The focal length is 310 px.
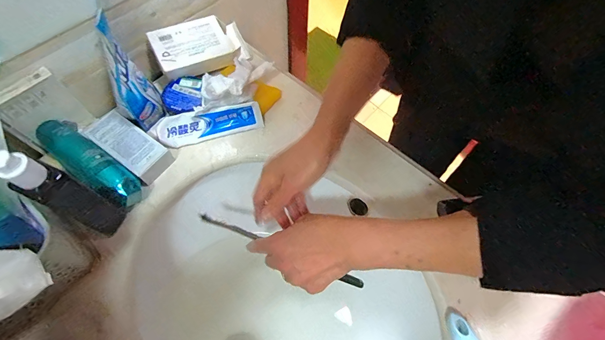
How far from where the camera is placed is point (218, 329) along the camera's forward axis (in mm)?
479

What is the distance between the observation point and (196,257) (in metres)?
0.51

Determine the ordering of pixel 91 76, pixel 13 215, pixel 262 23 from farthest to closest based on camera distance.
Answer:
pixel 262 23
pixel 91 76
pixel 13 215

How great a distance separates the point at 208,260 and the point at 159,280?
0.08m

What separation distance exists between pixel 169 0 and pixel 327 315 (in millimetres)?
543

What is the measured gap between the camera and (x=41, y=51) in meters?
0.38

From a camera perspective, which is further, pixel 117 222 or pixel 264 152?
pixel 264 152

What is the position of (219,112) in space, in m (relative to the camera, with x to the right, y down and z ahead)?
(-0.122, -0.084, 0.453)

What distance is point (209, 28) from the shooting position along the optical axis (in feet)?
1.58

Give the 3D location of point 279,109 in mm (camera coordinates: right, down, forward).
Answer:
(-36, -96, 488)

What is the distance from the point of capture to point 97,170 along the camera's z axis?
0.38 metres

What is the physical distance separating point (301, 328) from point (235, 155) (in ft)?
0.95

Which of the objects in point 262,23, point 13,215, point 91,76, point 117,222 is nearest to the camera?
point 13,215

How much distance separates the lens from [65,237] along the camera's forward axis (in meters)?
0.36

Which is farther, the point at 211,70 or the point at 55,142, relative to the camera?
the point at 211,70

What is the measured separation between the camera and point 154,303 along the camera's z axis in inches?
18.30

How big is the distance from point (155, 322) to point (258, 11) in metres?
0.57

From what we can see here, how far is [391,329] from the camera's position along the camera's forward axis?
18.00 inches

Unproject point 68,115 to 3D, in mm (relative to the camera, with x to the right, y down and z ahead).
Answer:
(-335, -78, 444)

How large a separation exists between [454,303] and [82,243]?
0.45 m

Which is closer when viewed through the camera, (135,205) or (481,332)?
(481,332)

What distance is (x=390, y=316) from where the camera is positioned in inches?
18.43

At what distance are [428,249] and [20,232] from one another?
0.42 m
